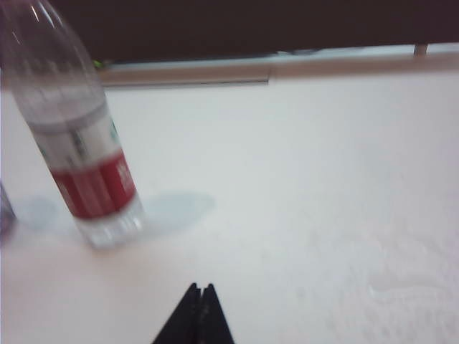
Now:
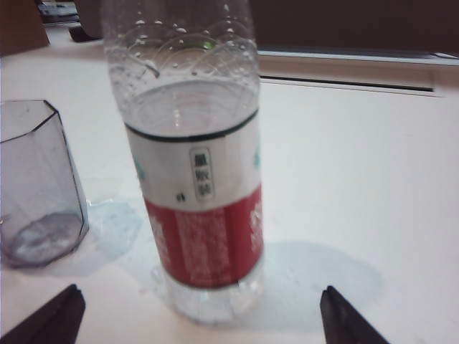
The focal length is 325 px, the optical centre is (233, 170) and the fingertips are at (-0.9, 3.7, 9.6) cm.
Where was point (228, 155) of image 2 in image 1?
[90, 131]
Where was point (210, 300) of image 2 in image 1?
[109, 231]
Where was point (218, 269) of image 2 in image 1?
[104, 202]
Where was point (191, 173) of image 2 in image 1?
[72, 145]
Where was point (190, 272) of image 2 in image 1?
[87, 208]
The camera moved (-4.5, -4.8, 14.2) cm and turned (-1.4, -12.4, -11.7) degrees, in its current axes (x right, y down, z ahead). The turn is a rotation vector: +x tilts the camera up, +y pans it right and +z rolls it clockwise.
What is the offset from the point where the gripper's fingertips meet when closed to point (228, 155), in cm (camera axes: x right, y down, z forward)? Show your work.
In image 1: (90, 131)
Lens distortion: small
Without the rotation = (90, 131) rotated by (1.4, 12.4, 11.7) degrees = (178, 106)
Parallax in x = 178 - 228 = -50 px
Pixels from centre = 178 - 233 = -55 px
Depth = (focal length * move right - pixels from centre * move ahead) / parallax = (325 * (-4.5) - (-55) * 14.2) / (-50) = (-1462.5 - (-781)) / (-50) = -681.5 / (-50) = 13.6 cm
Right of the camera = (x - centre x) * depth / focal length = (228 - 233) * 13.6 / 325 = -0.2 cm
Down from the camera = (y - centre y) * depth / focal length = (155 - 170) * 13.6 / 325 = -0.6 cm
Offset = (right, down, depth) - fingertips = (-0.2, -0.6, 13.6) - (-0.9, 3.7, 9.6) = (0.7, -4.3, 4.0) cm
Between the fingers? no
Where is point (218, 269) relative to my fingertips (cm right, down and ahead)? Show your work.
In image 1: (104, 202)
Lens distortion: small
Without the rotation = (104, 202) rotated by (1.4, 12.4, 11.7) degrees = (177, 174)
Parallax in y = 174 - 269 = -95 px
Pixels from centre = 174 - 170 = 4 px
Depth = (focal length * move down - pixels from centre * move ahead) / parallax = (325 * (-4.8) - 4 * 14.2) / (-95) = (-1560 - 56.8) / (-95) = -1616.8 / (-95) = 17.0 cm
Right of the camera = (x - centre x) * depth / focal length = (218 - 233) * 17.0 / 325 = -0.8 cm
Down from the camera = (y - centre y) * depth / focal length = (269 - 170) * 17.0 / 325 = 5.2 cm
Offset = (right, down, depth) - fingertips = (-0.8, 5.2, 17.0) - (-0.9, 3.7, 9.6) = (0.1, 1.5, 7.4) cm
Between the fingers? no
